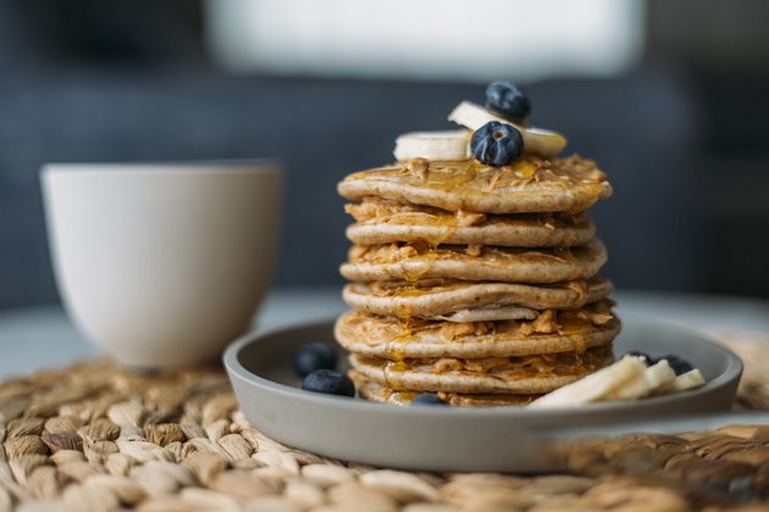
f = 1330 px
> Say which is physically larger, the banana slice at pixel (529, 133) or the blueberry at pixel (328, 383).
Larger one: the banana slice.
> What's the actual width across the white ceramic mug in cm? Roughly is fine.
Roughly 9 centimeters.
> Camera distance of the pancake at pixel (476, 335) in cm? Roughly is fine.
It's roughly 41 centimeters from the lens.
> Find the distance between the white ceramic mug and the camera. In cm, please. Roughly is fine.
Roughly 53 centimeters from the viewpoint.
